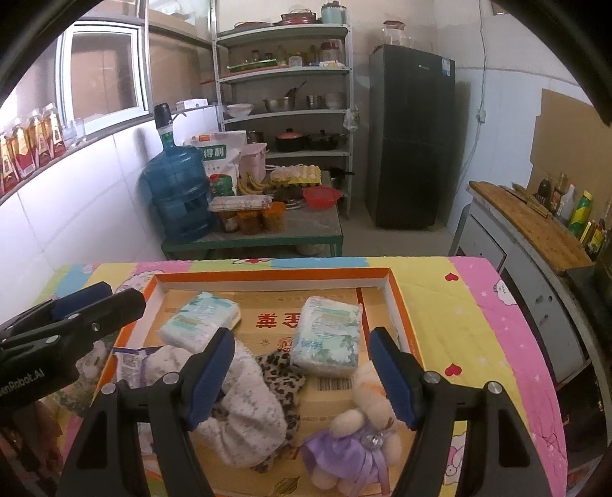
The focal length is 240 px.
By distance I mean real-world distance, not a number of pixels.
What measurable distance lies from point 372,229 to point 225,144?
4.341ft

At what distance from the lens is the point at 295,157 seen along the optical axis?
5.846 ft

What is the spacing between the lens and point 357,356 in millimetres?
179

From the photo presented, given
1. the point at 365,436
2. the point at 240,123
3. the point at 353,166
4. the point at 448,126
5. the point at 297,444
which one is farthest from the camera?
the point at 353,166

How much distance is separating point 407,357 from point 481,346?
19.4 centimetres

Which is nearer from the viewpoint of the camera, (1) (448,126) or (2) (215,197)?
(2) (215,197)

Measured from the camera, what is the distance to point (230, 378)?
14.3cm

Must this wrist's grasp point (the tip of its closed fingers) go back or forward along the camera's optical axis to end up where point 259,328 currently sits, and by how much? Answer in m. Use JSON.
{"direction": "forward", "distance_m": 0.108}

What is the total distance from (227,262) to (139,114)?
1061 millimetres

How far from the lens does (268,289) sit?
274 mm

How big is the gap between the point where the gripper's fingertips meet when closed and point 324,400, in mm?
85

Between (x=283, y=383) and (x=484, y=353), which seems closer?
(x=283, y=383)

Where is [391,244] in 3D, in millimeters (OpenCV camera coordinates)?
(675, -172, 1714)

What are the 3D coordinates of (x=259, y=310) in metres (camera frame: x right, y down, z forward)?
(-0.048, 0.049, 0.257)

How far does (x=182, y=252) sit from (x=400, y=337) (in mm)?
1098

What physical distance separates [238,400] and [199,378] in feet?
0.23

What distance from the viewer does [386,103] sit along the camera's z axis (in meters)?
1.22

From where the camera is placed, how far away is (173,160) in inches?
29.01

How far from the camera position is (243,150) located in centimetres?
114.3

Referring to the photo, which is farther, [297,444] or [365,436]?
[297,444]

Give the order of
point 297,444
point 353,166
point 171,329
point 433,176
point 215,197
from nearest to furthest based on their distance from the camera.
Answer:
point 297,444, point 171,329, point 215,197, point 433,176, point 353,166

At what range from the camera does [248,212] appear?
0.89 meters

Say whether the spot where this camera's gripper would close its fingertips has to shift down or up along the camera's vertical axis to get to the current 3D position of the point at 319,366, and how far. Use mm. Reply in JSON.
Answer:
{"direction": "down", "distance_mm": 42}

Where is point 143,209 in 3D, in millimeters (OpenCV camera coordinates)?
(-665, -239, 791)

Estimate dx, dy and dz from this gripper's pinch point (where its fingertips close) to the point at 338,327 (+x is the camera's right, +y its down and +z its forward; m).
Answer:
(0.030, 0.016, 0.071)

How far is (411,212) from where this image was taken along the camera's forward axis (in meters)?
1.76

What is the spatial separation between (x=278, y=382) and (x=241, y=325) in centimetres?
9.7
